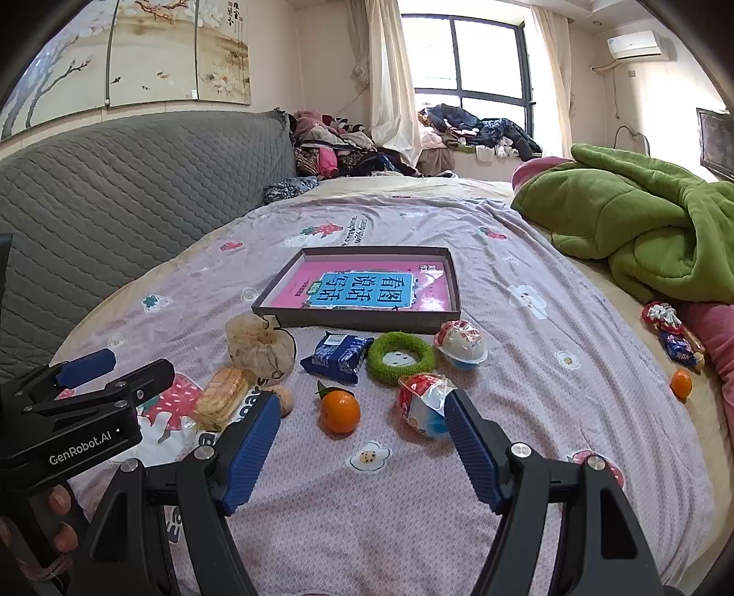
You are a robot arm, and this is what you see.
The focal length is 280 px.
farther-by the blue label at pixel (x=367, y=287) vs the spot at (x=582, y=337) (cm): 17.0
farther-by the spot at (x=460, y=95) vs the spot at (x=382, y=495) (cm): 222.7
farther-by the spot at (x=577, y=385) vs the spot at (x=365, y=529) (cm): 7.7
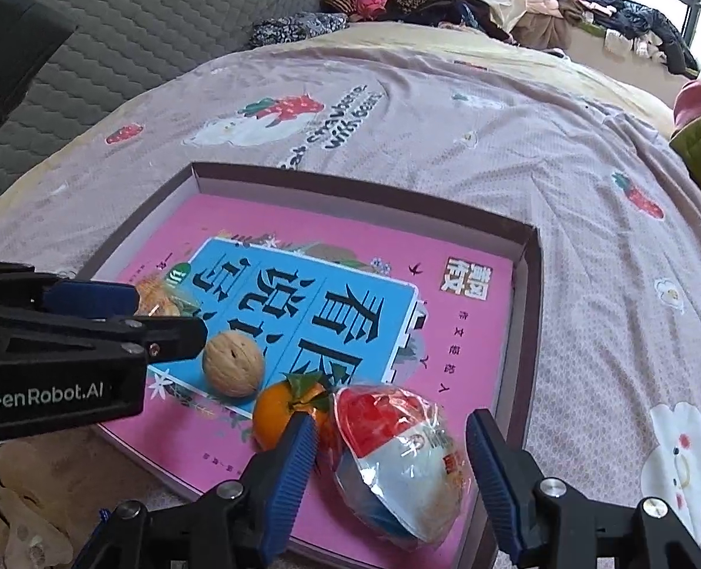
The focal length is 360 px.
farther-by the mandarin at pixel (x=276, y=412) vs the wrapped snack at pixel (x=403, y=461) (cm): 3.6
farther-by the orange packet at pixel (x=153, y=298) vs the walnut at pixel (x=233, y=361) (cm): 3.0
farther-by the spot at (x=510, y=417) vs the spot at (x=576, y=499) (cm): 9.2
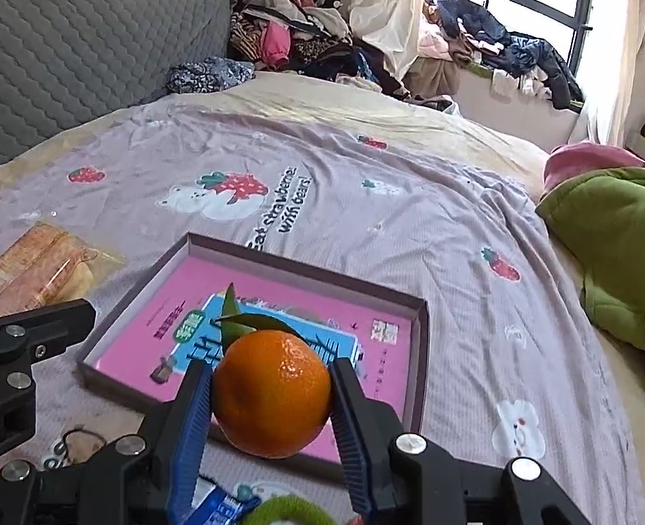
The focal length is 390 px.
farther-by the blue snack wrapper at pixel (x=208, y=524) vs the packet at pixel (x=19, y=285) (cm): 8.9
farther-by the spot at (x=461, y=7) vs the orange tangerine at pixel (x=272, y=395) (cm): 232.4
farther-by the spot at (x=291, y=119) vs the spot at (x=117, y=237) (cm): 54.6
